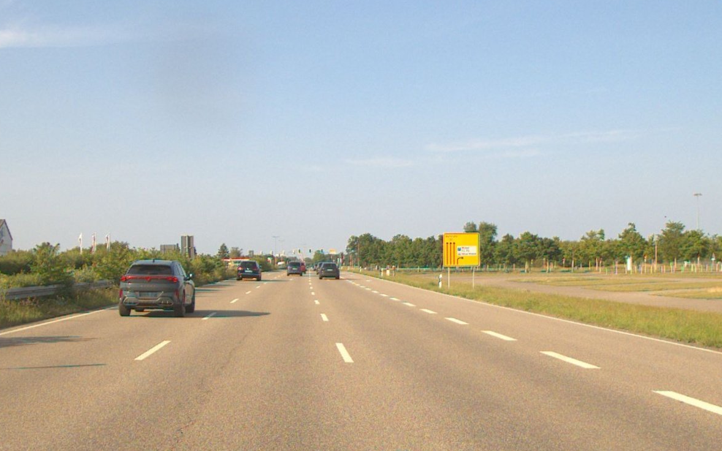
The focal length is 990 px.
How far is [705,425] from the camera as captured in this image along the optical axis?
9.86 meters

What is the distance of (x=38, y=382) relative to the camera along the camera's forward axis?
42.1ft

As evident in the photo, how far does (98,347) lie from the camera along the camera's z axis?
18222mm

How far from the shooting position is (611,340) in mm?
21715

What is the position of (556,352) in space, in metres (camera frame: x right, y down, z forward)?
(3.60, 2.24, 18.16)

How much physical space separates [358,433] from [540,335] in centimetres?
1440

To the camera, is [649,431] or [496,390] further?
[496,390]

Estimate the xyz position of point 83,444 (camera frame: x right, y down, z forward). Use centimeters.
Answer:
(-237, 178, 840)

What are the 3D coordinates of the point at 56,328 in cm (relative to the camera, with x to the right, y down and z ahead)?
(-713, 230, 2310)

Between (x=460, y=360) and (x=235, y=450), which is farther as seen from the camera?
(x=460, y=360)

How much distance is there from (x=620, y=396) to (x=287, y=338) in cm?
1017

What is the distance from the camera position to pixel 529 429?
377 inches

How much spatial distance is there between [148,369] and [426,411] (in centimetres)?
537

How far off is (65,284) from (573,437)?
27.6m

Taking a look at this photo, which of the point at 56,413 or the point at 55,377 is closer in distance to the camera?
the point at 56,413

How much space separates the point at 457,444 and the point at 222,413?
2.77 meters

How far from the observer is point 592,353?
1829cm

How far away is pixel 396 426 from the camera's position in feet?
31.5

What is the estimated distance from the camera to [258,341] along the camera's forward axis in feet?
65.7

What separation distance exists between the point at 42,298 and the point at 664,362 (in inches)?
815

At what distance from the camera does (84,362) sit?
15.4 metres

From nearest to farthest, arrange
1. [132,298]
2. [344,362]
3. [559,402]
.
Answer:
[559,402] → [344,362] → [132,298]

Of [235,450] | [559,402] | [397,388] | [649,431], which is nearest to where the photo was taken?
[235,450]
